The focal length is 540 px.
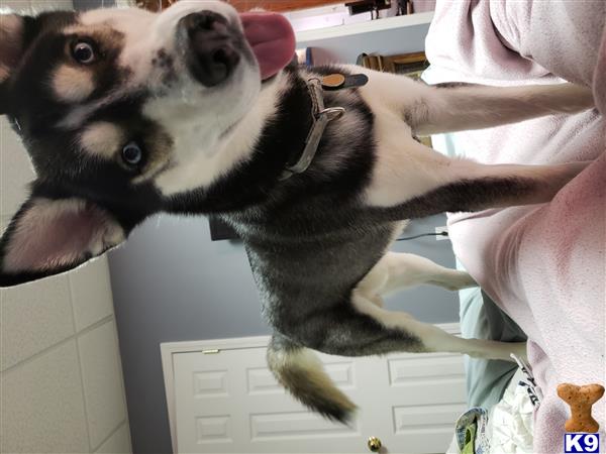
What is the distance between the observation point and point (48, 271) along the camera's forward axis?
91 cm

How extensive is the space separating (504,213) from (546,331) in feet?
1.25

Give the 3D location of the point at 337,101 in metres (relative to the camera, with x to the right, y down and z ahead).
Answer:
(0.07, -0.26, 1.11)

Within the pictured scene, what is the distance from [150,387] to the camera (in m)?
3.74

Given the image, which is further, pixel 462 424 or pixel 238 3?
pixel 462 424

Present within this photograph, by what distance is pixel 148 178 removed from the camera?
0.95 m

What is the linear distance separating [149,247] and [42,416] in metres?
1.19

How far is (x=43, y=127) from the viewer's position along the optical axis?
892 millimetres

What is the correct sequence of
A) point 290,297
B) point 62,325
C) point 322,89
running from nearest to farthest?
point 322,89
point 290,297
point 62,325

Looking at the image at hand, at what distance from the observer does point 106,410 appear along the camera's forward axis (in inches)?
140

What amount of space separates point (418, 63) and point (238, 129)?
8.27 feet

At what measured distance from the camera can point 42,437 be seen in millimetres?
2861

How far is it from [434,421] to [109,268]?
7.85ft

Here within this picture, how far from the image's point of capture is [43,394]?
9.57 feet

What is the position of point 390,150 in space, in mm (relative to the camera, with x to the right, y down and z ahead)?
(167, -146, 1025)

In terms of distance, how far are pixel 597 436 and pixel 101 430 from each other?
345 centimetres

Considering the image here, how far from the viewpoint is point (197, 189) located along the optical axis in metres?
1.04

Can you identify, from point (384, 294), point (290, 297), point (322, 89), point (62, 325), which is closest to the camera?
point (322, 89)

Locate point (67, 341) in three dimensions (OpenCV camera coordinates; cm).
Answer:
(-141, 69, 321)

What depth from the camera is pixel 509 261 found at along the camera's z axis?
3.39ft

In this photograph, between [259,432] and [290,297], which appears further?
[259,432]

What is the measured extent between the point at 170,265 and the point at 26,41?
2.72m
